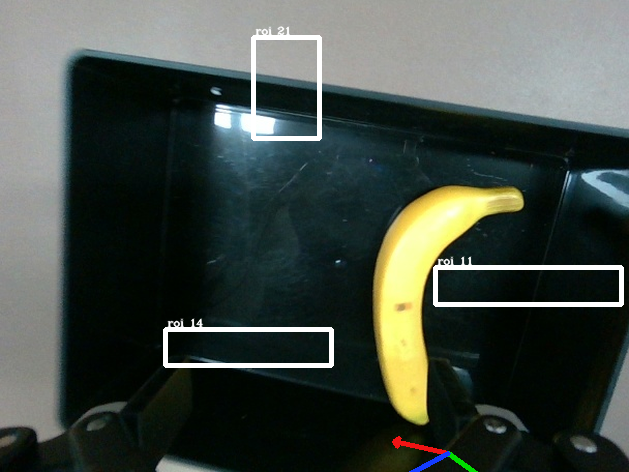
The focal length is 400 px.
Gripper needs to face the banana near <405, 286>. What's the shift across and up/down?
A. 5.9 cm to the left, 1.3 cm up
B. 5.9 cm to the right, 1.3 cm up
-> B.
